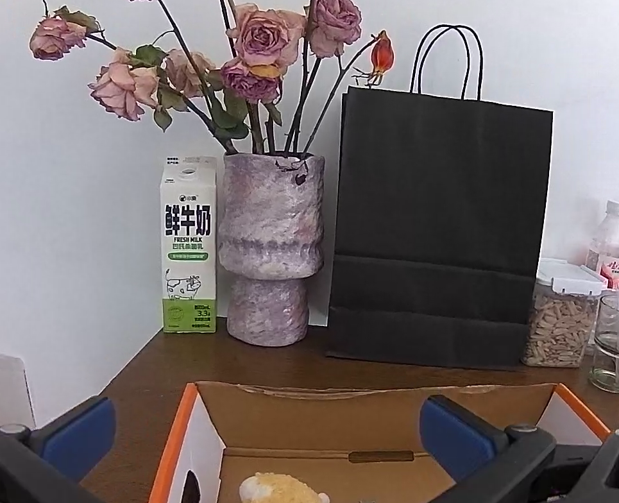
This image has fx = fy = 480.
How far is the spot at (449, 324) from me, looking through this camera? In metres, please. Roughly is fine. Digits only. -> 0.58
The spot at (578, 405) vs the spot at (59, 155): is the first one farther from the camera? True or false? -> false
Camera-to-spot at (605, 228) range? In metres, please. Roughly is fine. Digits only. -> 0.61
camera to the spot at (351, 270) distance pls
In metres, please. Roughly is fine. Digits only. -> 0.58
how far is it the spot at (578, 405) to the spot at (369, 277)
In metres, please. Roughly is fine. Digits only. -> 0.30
